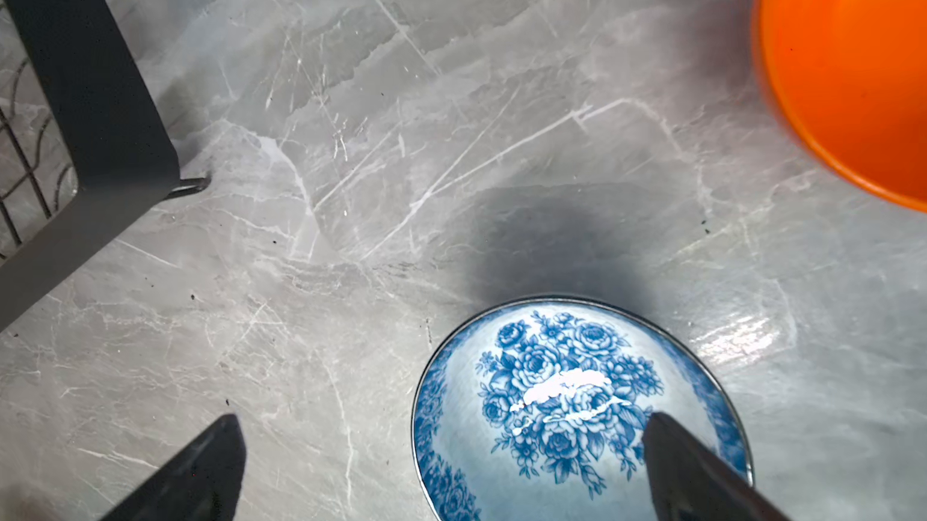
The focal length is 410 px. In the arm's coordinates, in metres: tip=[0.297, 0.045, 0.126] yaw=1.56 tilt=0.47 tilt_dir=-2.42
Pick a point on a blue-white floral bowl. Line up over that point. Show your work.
Blue-white floral bowl: at (547, 381)
Going straight down, the gripper lands at: (494, 321)
Error right in the image ≈ 0.018 m
Error up in the image ≈ -0.044 m
Image right, in the arm's axes = (cos(yaw), sin(yaw)) = (cos(1.56), sin(1.56)) = (0.011, 1.000)
Image up, in the arm's axes = (-sin(yaw), cos(yaw)) = (-1.000, 0.011)
Move = error right × image right + error up × image up = 0.018 × (0.011, 1.000) + (-0.044) × (-1.000, 0.011) = (0.044, 0.018) m
Goal = tip + move = (0.297, 0.045) + (0.044, 0.018) = (0.341, 0.063) m
Distance to move = √(0.044² + 0.018²) = 0.048 m
Lined up before moving (within 0.02 m)? 0.048 ≥ 0.02, so no
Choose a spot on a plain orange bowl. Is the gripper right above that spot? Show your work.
Plain orange bowl: at (896, 6)
Going straight down, the gripper lands at: (494, 321)
Error right in the image ≈ 0.132 m
Error up in the image ≈ 0.107 m
Image right, in the arm's axes = (cos(yaw), sin(yaw)) = (cos(1.56), sin(1.56)) = (0.011, 1.000)
Image up, in the arm's axes = (-sin(yaw), cos(yaw)) = (-1.000, 0.011)
Move = error right × image right + error up × image up = 0.132 × (0.011, 1.000) + 0.107 × (-1.000, 0.011) = (-0.106, 0.133) m
Goal = tip + move = (0.297, 0.045) + (-0.106, 0.133) = (0.191, 0.178) m
Distance to move = √((-0.106)² + 0.133²) = 0.170 m
Lined up (within 0.02 m)? 0.170 ≥ 0.02, so no
